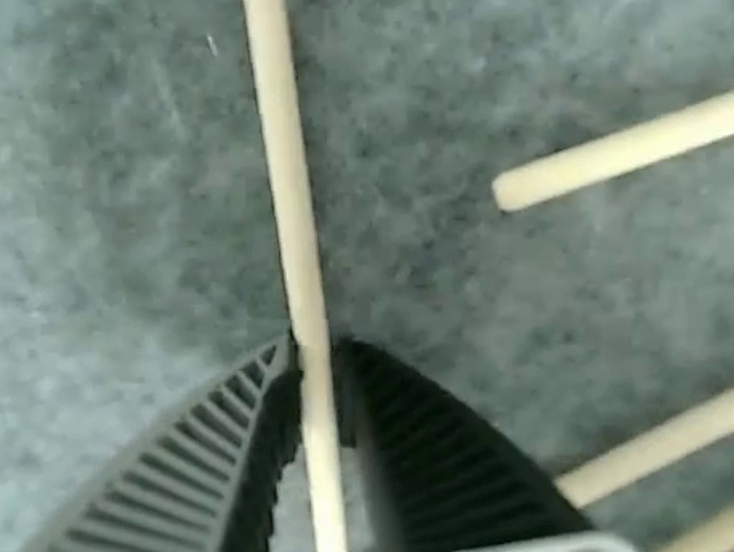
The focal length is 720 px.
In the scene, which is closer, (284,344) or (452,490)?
(452,490)

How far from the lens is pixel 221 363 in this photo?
0.455 ft

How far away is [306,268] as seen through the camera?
4.95 inches

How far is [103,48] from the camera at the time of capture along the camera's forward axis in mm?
127

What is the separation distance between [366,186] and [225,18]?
37 millimetres

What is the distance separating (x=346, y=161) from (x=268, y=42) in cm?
2.4

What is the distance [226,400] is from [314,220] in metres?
0.036

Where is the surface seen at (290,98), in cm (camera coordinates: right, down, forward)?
(-1.3, -2.9, 11.9)

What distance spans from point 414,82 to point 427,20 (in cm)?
1.0

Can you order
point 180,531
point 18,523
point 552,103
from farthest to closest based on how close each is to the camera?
1. point 18,523
2. point 552,103
3. point 180,531

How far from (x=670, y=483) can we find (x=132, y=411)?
0.101 meters

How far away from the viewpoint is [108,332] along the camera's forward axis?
14.1 centimetres

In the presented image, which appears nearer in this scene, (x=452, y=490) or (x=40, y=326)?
(x=452, y=490)

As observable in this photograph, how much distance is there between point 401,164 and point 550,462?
60 mm

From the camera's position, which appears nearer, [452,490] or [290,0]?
[452,490]

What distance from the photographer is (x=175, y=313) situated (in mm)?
137

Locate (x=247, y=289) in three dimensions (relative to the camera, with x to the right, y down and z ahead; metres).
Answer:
(-0.022, 0.002, 0.134)

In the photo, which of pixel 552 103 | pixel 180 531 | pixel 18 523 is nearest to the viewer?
pixel 180 531

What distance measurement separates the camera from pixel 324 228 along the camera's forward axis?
12.9 cm

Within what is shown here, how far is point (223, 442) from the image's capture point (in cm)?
10.0

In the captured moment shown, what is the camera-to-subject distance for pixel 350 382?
117 millimetres

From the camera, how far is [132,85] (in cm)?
12.8

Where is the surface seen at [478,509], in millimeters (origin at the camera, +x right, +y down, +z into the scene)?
(13, 28, 88)
